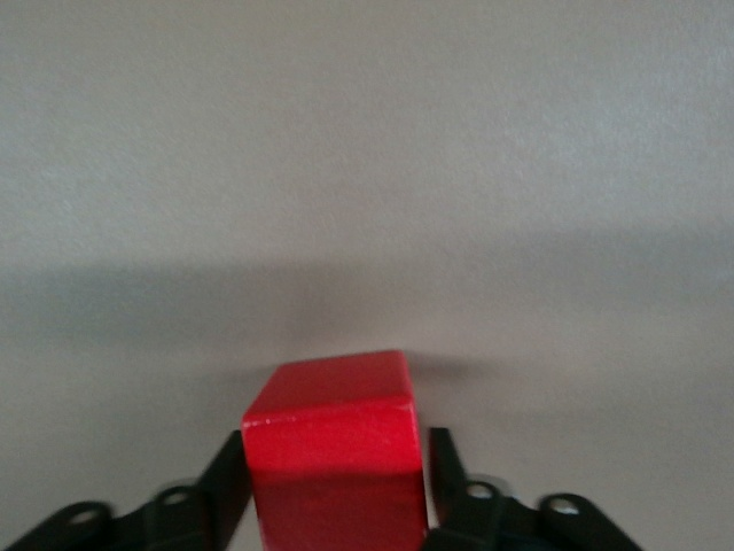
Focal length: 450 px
Tell me the distance from the viewpoint to the spot at pixel (598, 443).
A: 89 mm B: 47 mm C: 25 mm D: 166 mm
D
Find the distance between the red block located at (333, 454) and the camera.
A: 120 mm B: 896 mm C: 234 mm D: 458 mm
A
How far away does the spot at pixel (204, 530) sit from the point where this was shot?
A: 95 mm B: 59 mm
A
I want to know how far the spot at pixel (610, 359) is from the camera.
A: 113 mm B: 161 mm
B
How far is the spot at pixel (80, 272) from me, looking through this camera?
A: 158 mm B: 280 mm
A
What's the depth of the spot at pixel (46, 124) in this frame?
A: 621 mm B: 307 mm C: 151 mm D: 75 mm
C
Please tell me the depth of the spot at pixel (125, 281) as seen from the camera.
A: 237 mm B: 106 mm C: 159 mm D: 353 mm
C
